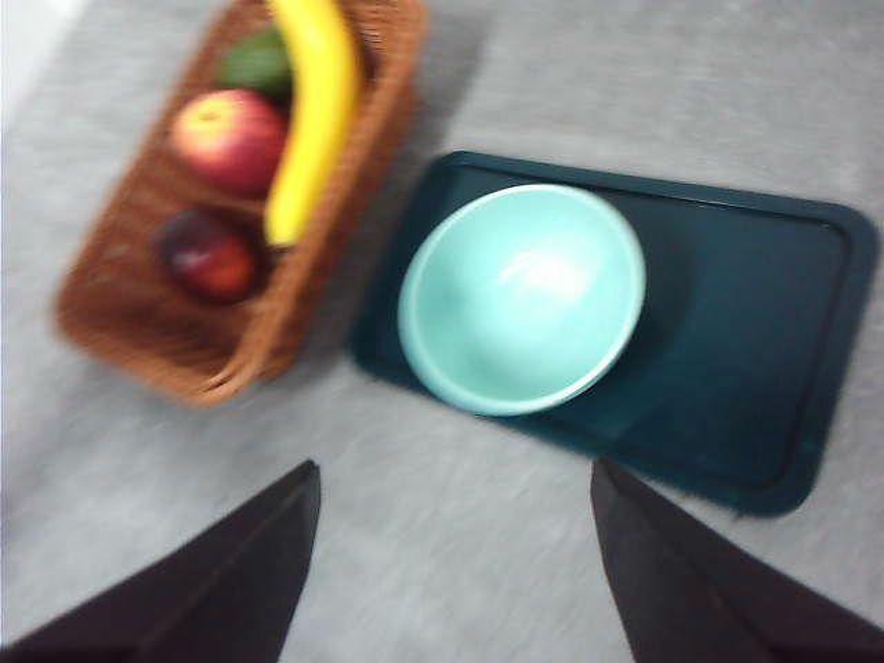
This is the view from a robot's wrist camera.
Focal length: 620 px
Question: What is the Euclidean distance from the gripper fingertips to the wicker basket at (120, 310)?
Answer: 413 millimeters

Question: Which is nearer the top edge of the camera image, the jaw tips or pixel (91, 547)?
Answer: the jaw tips

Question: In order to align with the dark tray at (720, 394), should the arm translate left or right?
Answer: right

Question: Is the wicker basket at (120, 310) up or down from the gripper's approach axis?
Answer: down

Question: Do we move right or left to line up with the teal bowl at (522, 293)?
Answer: right

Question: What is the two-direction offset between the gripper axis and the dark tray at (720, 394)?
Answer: 132 millimeters to the right / 70 millimeters down

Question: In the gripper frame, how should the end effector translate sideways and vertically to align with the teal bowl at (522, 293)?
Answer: 41 millimeters to the right / 41 millimeters down

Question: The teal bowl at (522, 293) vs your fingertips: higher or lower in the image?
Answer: higher

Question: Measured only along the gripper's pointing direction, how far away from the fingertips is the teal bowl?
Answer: 246 millimeters

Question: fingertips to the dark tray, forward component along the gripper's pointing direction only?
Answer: 173 millimeters

